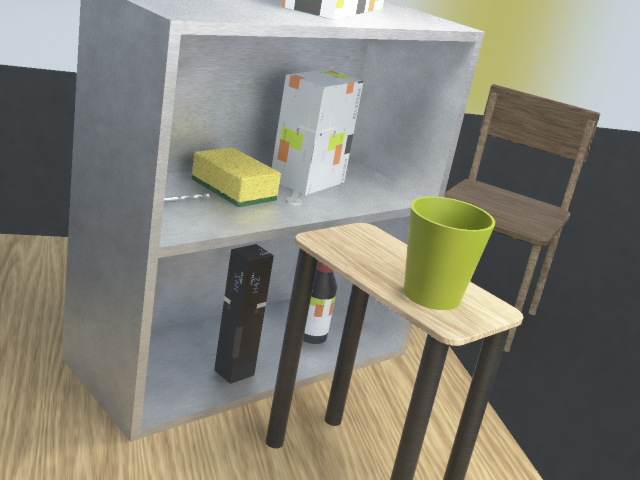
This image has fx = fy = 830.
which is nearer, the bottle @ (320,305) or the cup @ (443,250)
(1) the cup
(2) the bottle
(1)
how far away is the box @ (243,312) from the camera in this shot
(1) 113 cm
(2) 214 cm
(1)
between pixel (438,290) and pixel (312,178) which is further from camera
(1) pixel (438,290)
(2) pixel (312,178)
(2)
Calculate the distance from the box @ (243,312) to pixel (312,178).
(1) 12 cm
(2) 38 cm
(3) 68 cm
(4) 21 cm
(4)
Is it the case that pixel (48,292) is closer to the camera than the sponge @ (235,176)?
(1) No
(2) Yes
(1)
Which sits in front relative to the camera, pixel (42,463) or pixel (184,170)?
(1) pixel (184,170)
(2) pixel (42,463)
(2)
